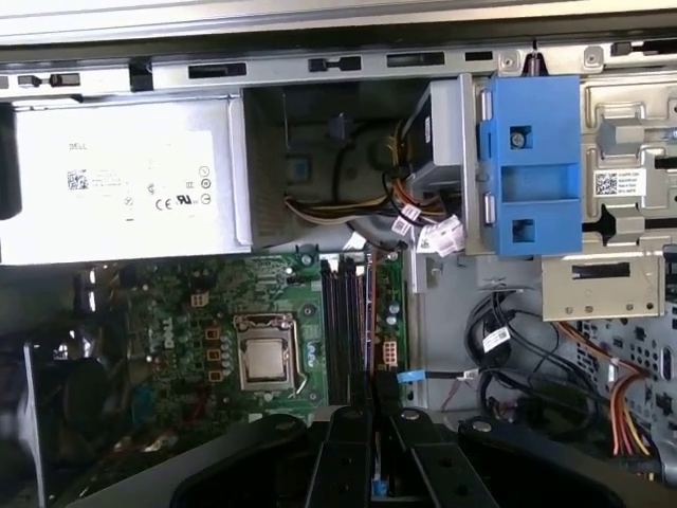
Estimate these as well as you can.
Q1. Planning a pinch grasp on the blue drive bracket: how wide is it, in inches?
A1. 1.7 inches

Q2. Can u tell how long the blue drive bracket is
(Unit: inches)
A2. 3.2 inches

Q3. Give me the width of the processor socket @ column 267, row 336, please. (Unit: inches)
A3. 1.9 inches

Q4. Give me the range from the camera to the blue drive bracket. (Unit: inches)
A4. 7.6 inches

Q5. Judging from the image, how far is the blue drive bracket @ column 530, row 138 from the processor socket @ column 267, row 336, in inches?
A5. 9.9 inches

